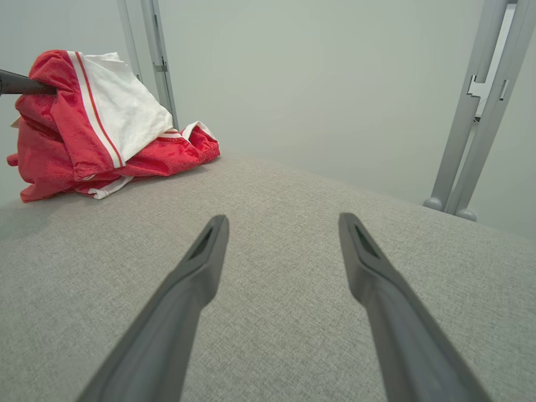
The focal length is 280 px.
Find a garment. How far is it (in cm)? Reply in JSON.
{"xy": [100, 140], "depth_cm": 36.3}
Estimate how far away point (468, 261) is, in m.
0.254
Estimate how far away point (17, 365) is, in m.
0.182
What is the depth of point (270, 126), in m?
0.861
